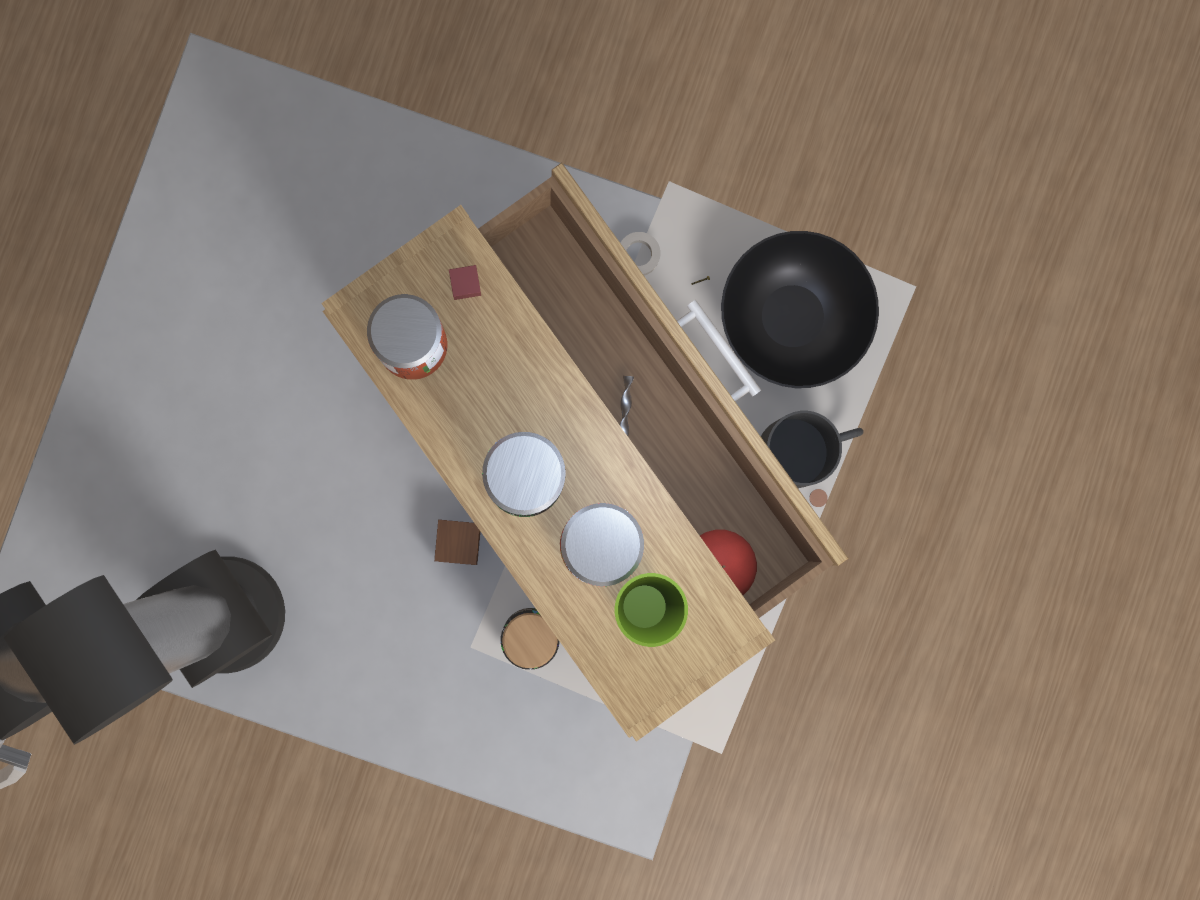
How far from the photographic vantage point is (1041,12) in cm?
342.0

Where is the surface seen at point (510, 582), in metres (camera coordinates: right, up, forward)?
(-0.110, -0.163, 2.432)

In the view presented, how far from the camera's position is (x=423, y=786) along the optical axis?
331.6 centimetres

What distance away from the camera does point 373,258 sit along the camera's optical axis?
96.40 inches

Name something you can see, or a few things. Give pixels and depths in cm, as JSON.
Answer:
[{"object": "bowl", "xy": [800, 309], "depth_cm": 245.7}, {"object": "coin", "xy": [818, 498], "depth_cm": 244.7}]

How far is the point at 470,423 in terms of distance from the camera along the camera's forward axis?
186.1 cm

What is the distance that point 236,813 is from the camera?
10.841 feet

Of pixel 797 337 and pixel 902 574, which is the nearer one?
pixel 797 337

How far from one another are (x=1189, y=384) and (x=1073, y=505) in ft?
0.96

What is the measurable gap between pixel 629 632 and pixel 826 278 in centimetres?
82.5

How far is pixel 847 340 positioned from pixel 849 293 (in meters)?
0.06

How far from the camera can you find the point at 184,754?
3.31 metres

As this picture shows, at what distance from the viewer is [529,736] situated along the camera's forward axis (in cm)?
242.3

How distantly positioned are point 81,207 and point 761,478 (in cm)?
183.0

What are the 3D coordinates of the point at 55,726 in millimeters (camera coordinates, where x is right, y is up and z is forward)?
(-912, -463, 3303)

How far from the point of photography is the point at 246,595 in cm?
234.6

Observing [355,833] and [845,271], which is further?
[355,833]

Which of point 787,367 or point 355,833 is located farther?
point 355,833
